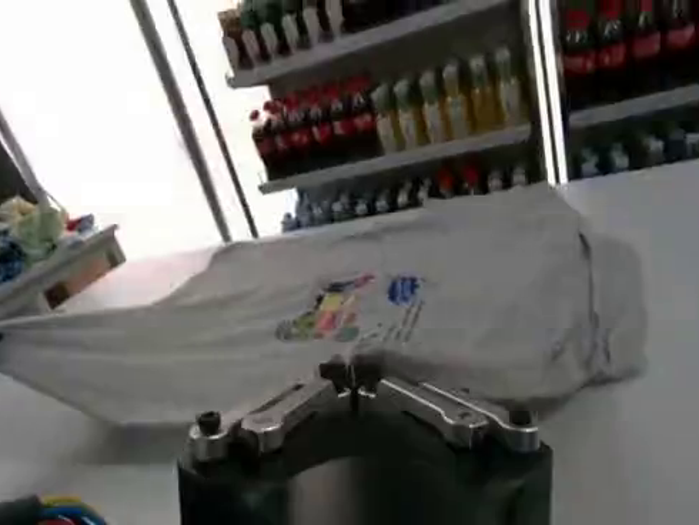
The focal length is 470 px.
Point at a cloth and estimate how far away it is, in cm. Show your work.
Pixel: (477, 287)
Endpoints: (16, 377), (640, 277)
Size in the image = √((640 − 16)² + (377 − 277)²) = 632 px
Physical size ≈ 57.4 cm
Depth = focal length × physical size / size in the image = 470 × 57.4 / 632 = 42.7 cm
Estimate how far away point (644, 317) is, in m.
0.361
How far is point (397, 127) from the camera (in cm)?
144.3
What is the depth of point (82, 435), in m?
0.446
